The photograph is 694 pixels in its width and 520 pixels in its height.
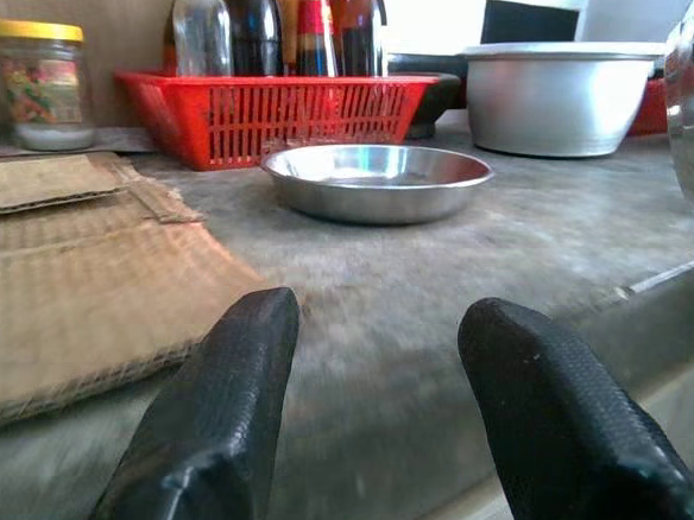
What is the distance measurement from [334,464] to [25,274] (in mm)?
161

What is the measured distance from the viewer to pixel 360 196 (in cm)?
28.4

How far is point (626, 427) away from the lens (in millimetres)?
60

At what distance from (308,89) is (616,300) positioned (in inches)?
13.43

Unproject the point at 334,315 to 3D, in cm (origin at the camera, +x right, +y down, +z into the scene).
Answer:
(-0.5, 2.3, 19.7)

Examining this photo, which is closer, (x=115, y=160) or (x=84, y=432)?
(x=84, y=432)

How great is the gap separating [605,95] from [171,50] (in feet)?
1.499

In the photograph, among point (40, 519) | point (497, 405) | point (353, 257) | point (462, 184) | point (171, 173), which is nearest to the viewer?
point (497, 405)

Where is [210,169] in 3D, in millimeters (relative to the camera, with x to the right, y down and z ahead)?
(-127, -85, 451)

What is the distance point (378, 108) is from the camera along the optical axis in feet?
1.718

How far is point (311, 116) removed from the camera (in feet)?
1.592

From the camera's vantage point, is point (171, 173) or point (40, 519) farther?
point (171, 173)

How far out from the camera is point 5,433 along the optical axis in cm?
12.3

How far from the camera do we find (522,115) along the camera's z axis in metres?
0.549

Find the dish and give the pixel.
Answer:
(376, 178)

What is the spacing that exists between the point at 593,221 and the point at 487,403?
0.288m

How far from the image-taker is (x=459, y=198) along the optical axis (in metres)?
0.304

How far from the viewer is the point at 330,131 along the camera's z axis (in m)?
0.507
